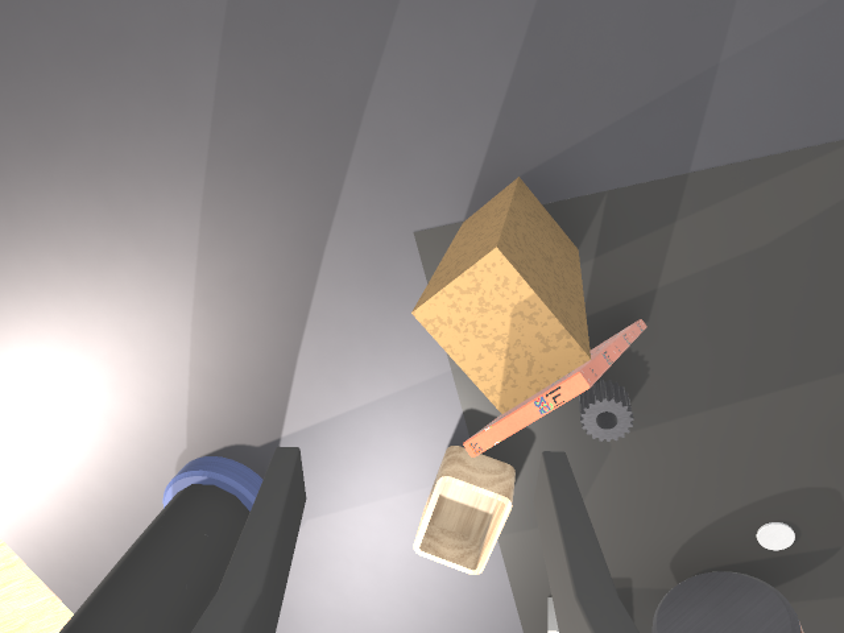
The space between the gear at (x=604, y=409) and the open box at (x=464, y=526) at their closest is 65 millimetres.
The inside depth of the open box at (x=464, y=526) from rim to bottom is 29 millimetres.
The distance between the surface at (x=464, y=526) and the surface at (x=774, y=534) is 202 millimetres.
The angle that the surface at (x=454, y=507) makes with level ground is 0°.
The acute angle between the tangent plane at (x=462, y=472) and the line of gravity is 1°.
